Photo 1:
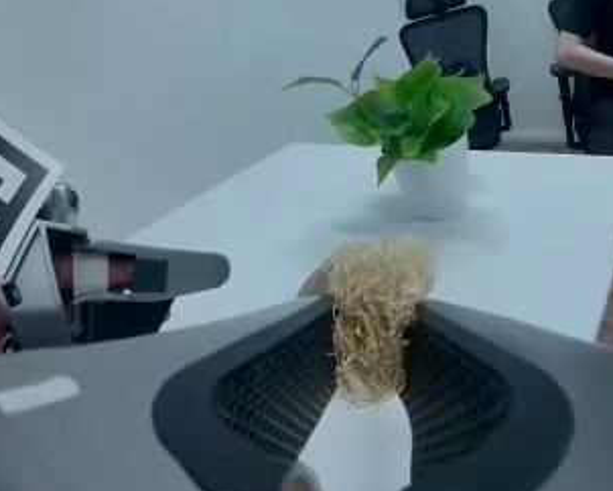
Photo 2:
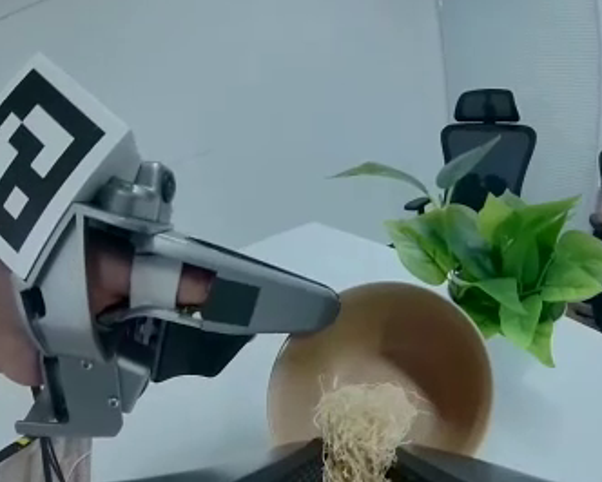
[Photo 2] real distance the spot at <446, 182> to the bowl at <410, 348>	14.0 cm
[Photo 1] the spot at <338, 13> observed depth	169.4 cm
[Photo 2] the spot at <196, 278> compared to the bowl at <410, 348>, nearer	The spot at <196, 278>
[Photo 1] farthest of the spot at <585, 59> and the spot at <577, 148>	The spot at <577, 148>
